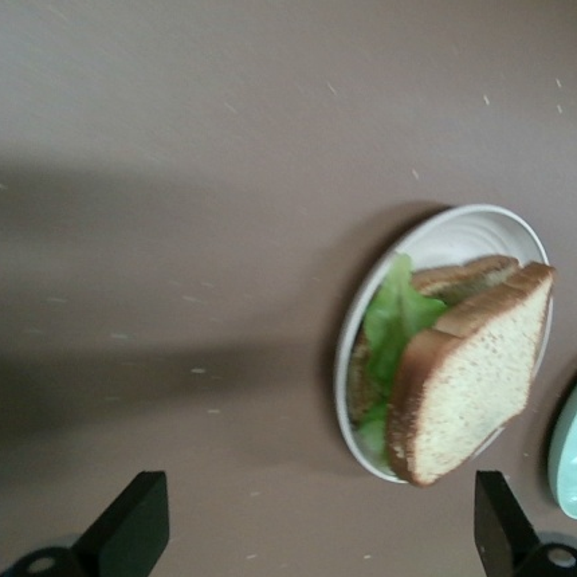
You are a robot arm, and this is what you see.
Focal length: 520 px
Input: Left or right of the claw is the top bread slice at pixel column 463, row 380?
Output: Right
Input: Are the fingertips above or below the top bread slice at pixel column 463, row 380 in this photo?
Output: Below
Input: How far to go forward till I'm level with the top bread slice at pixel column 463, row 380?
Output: 12.9 cm
